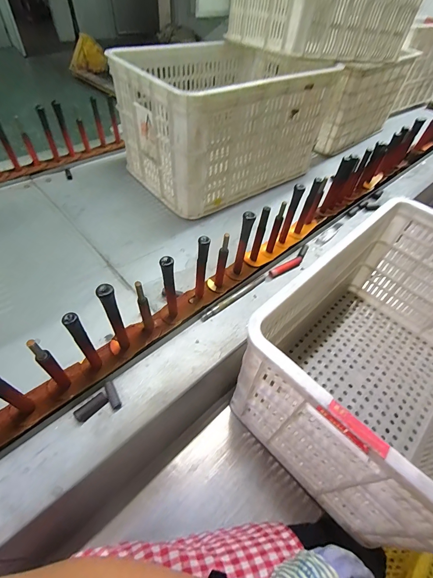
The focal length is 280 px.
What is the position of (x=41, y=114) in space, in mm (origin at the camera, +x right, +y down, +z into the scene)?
(-472, -470, 766)

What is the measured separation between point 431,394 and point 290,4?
3.141ft

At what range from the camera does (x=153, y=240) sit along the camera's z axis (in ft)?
2.262

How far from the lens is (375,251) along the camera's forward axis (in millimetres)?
744

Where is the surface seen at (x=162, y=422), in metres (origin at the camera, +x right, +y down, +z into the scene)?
(-0.104, 0.257, 0.547)

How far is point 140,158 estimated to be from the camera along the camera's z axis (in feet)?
2.589

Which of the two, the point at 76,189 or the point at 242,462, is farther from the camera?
the point at 76,189

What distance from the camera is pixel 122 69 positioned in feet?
2.122

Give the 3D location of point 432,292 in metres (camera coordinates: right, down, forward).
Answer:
(0.531, 0.008, 0.698)

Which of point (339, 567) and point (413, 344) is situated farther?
point (413, 344)

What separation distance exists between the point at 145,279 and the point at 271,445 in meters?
0.422

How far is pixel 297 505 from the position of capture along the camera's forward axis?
523mm

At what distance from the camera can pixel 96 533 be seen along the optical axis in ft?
1.529

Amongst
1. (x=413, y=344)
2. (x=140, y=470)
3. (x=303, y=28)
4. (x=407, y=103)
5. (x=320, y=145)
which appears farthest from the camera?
(x=407, y=103)

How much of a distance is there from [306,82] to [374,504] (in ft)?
2.836

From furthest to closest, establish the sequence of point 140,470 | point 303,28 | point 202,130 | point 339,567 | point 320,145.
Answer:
1. point 320,145
2. point 303,28
3. point 202,130
4. point 140,470
5. point 339,567

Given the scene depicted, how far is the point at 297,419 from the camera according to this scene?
424 millimetres

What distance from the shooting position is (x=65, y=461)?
15.15 inches

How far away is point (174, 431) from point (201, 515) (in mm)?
145

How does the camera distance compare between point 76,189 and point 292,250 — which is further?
point 76,189

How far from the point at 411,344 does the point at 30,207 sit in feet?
3.509

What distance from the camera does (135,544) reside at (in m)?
0.390

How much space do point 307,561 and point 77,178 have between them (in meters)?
0.970
